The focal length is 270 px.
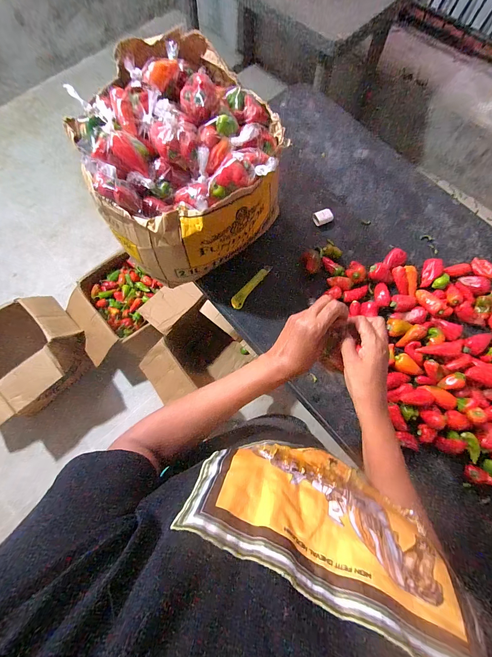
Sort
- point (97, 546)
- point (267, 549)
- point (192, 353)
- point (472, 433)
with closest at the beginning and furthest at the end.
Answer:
point (267, 549)
point (97, 546)
point (472, 433)
point (192, 353)

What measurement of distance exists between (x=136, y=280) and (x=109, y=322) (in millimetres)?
232

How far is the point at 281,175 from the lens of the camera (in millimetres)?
804

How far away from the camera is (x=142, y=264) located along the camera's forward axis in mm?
645

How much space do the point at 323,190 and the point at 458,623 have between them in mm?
869

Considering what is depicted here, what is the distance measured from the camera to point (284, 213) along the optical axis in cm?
77.3

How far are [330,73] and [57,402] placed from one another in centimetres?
194.3

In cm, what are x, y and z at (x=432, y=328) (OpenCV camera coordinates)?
(45.1, 0.0, 65.8)

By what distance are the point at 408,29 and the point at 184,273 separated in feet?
6.431

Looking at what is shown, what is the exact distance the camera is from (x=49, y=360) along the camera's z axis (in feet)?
3.484

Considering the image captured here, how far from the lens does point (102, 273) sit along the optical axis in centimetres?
127.3

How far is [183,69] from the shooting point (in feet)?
1.914

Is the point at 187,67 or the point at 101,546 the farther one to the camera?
the point at 187,67

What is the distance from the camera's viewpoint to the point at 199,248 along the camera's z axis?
1.877 ft

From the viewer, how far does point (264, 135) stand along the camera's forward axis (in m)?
0.540

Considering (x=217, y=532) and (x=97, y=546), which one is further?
(x=97, y=546)

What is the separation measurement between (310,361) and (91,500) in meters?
0.289

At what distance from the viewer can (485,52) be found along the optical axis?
1409mm

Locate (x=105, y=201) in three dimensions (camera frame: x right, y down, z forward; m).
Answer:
(-0.261, -0.236, 0.507)

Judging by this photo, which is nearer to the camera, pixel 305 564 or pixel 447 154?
pixel 305 564

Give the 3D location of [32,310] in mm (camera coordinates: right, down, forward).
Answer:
(-909, -75, 1160)

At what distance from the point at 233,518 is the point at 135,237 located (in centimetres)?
53.2

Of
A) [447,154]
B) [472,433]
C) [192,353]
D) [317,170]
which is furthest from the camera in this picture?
[447,154]
